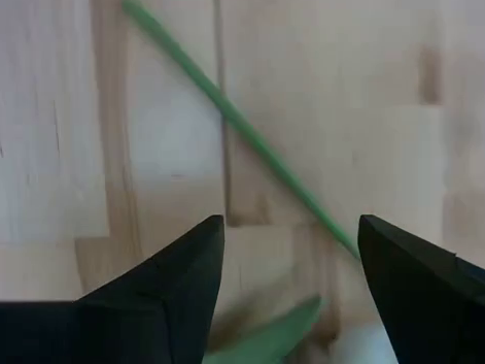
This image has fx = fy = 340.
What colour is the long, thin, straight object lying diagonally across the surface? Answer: The long, thin object is green.
Vertical offset of the thin green stem at (x=239, y=122) w.r.t. gripper axis, tool frame. Roughly is fine. Say it as you would aloud. Answer: Up by three centimetres.
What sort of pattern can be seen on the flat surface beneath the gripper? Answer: It has a patchwork of rectangular sections in lighter and darker shades.
How far apart sideways are the gripper tips and the thin green stem at (x=239, y=122), and in what direction? Roughly is fine. Say it as you would aloud. Answer: Left by two centimetres.
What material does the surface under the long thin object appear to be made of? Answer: Wood
